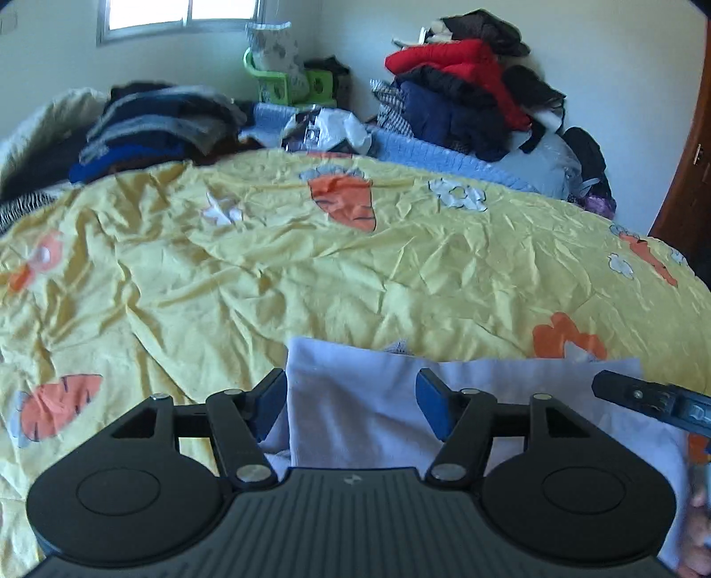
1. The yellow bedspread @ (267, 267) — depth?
28.1 cm.
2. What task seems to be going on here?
Folding or laying out clothes
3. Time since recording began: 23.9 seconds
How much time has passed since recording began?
23.9 seconds have passed since recording began.
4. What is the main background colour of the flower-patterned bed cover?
Yellow
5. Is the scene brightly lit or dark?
Brightly lit
